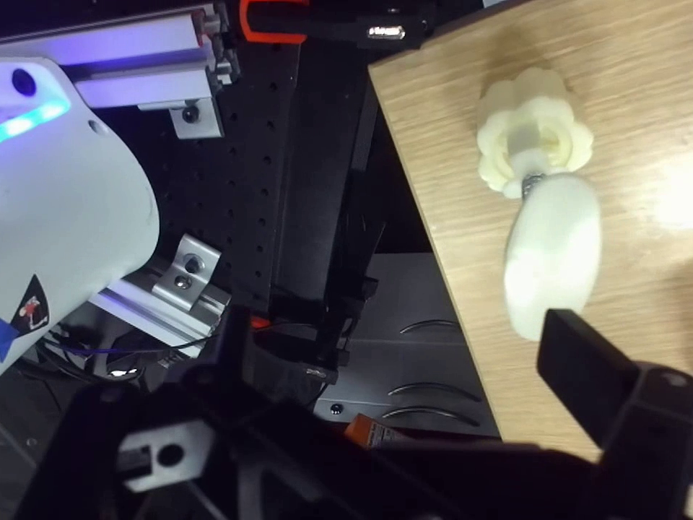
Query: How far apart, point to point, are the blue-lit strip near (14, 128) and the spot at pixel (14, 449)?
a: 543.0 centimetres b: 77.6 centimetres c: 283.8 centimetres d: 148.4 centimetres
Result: c
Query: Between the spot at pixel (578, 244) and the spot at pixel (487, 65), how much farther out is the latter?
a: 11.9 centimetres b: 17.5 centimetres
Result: a
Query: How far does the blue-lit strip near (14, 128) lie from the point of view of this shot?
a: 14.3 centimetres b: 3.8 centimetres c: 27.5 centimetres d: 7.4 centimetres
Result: c
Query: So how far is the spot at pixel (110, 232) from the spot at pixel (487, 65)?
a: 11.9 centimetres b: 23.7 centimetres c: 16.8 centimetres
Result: b
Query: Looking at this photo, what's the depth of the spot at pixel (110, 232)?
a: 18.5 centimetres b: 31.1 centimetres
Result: b
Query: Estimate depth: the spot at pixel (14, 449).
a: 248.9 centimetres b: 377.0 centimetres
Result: a
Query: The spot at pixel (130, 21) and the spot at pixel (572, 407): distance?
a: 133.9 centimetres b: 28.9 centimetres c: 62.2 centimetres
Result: b
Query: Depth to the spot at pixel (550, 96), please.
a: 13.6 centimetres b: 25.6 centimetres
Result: b
